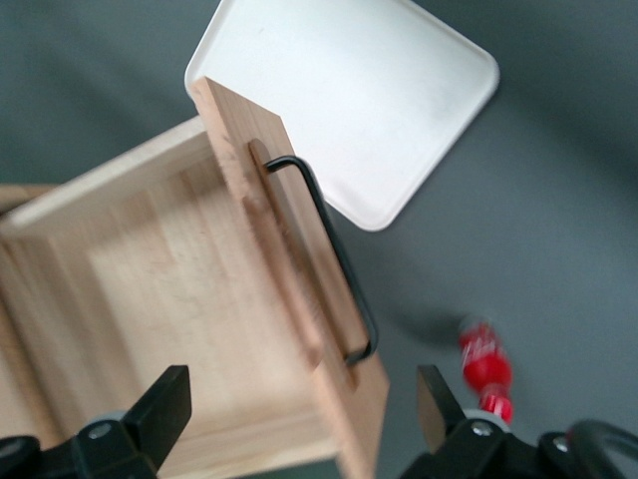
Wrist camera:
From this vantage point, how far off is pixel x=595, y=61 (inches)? 17.7
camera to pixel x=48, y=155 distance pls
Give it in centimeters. 68.5
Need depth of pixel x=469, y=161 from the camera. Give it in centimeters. 50.2
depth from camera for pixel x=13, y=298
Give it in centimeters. 37.8
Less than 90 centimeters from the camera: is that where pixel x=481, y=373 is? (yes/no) yes
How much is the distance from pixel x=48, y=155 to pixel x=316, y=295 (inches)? 26.9
